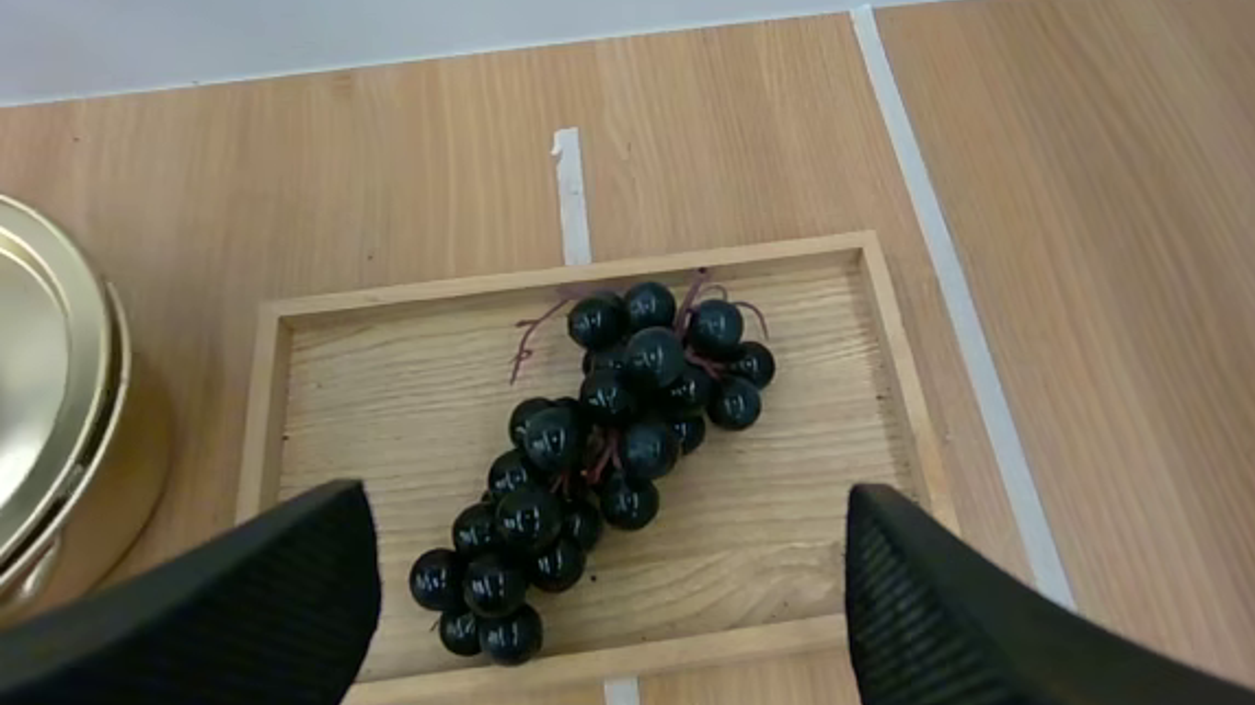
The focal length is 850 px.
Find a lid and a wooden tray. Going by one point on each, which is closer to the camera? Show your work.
Lid: pixel (55, 325), depth: about 29.5 cm
Wooden tray: pixel (382, 390), depth: about 34.8 cm
Comparison: 29.5 < 34.8
Closer: lid
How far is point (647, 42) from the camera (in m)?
0.448
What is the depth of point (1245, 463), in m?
0.341
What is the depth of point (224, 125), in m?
0.423
